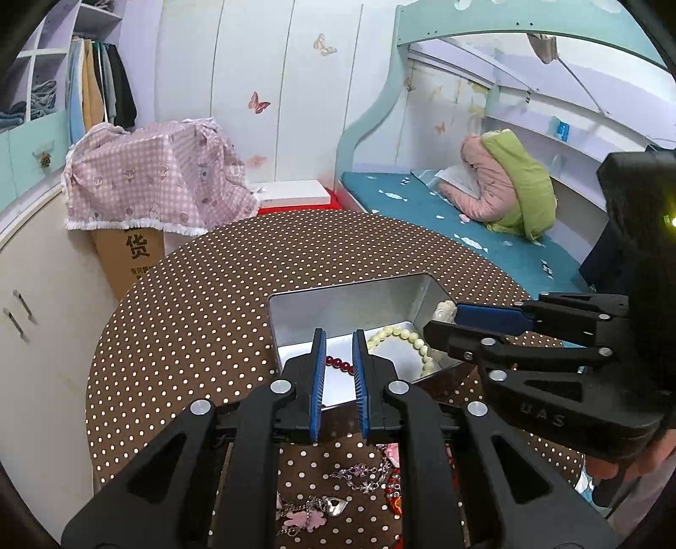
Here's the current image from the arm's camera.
please estimate depth for the surface at 545,256
A. 107.0 centimeters B. 66.9 centimeters
A.
Find the distance between the metal tin at 338,298 and the camera.
A. 20.7 centimeters B. 3.4 centimeters C. 11.4 centimeters D. 6.2 centimeters
A.
How far away does the surface at 506,105 sit from the point where this was shot?
A. 135.0 centimeters B. 214.4 centimeters
A.
The surface at 403,155 or the surface at 161,199: which one is nearer the camera?
A. the surface at 161,199 B. the surface at 403,155
A.
The surface at 179,106 is how far from the camera?
A. 101.7 centimeters B. 48.0 centimeters
A.
Say the depth of the surface at 309,314.
A. 10.5 centimeters B. 5.3 centimeters C. 20.8 centimeters D. 41.0 centimeters
C.
Find the distance between the metal tin at 338,298 and the surface at 161,199.
A. 150.9 centimeters B. 79.1 centimeters C. 549.0 centimeters D. 287.8 centimeters
B.
